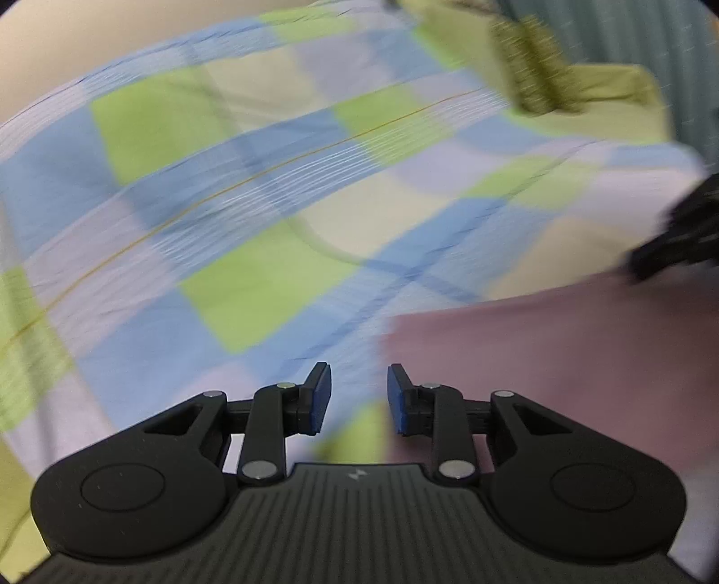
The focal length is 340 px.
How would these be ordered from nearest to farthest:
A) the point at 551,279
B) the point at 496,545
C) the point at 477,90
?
the point at 496,545 → the point at 551,279 → the point at 477,90

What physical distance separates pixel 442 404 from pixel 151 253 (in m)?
0.37

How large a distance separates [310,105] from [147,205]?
292 mm

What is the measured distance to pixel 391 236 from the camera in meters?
0.40

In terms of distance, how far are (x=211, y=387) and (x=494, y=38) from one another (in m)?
1.20

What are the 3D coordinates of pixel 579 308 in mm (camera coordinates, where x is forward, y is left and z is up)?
(199, -154, -14)

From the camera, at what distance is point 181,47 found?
1.195 ft

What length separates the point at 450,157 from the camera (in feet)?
1.72

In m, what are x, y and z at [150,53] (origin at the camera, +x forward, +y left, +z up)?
(0.340, 0.314, 0.356)

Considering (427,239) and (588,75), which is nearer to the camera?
(427,239)

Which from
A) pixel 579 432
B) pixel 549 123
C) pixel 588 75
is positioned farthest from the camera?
pixel 588 75

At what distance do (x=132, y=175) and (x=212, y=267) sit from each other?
0.16m

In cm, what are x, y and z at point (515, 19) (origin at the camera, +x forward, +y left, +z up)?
(85.7, -59.1, 101.9)

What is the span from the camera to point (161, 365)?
0.32 metres

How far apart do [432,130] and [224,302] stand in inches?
17.81

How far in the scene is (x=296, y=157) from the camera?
0.45m

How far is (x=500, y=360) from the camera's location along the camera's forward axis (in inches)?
7.63

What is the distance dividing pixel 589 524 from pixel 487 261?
277 millimetres

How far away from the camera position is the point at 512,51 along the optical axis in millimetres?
820

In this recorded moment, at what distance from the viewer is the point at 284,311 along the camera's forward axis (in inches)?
13.36

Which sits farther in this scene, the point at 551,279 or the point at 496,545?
the point at 551,279

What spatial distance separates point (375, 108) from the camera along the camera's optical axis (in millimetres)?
523

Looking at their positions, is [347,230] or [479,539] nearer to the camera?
[479,539]
